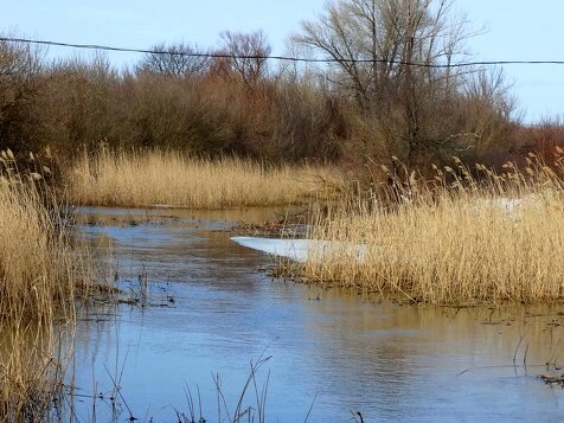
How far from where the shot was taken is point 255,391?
21.2 ft

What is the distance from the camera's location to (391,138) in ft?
67.9

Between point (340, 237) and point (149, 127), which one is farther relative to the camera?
point (149, 127)

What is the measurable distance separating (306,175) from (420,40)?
4.32m

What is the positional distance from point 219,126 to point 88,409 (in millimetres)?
26198

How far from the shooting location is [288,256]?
13.6 metres

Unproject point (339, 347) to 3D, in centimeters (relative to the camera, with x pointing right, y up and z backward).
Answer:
(42, -100, -826)

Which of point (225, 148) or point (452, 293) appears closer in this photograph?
point (452, 293)

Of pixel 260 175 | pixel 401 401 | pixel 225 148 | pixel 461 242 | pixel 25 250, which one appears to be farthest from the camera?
pixel 225 148

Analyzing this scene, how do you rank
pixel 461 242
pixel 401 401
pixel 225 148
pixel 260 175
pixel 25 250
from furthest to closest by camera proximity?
pixel 225 148
pixel 260 175
pixel 461 242
pixel 25 250
pixel 401 401

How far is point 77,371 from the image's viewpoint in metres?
7.06

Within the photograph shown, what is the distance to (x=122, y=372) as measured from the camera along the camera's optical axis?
7.06 metres

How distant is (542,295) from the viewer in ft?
35.4

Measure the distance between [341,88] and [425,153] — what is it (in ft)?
51.6

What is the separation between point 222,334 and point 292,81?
29.9 metres

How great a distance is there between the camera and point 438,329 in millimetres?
9319

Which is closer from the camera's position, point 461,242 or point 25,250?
point 25,250

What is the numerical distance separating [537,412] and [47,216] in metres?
5.55

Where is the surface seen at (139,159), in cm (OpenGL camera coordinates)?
(-343, 125, -2651)

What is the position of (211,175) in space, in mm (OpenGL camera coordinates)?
(-1601, 807, -25154)

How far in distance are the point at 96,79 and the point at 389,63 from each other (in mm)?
8405

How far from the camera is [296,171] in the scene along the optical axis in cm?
2987

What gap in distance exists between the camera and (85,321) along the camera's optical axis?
892cm
